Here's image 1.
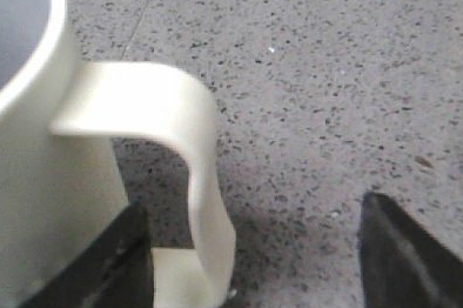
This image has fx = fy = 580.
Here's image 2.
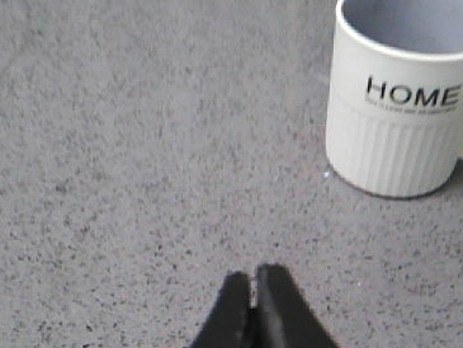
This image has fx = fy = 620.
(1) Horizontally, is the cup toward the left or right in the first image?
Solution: Left
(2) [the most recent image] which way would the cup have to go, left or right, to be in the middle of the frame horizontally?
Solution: Left
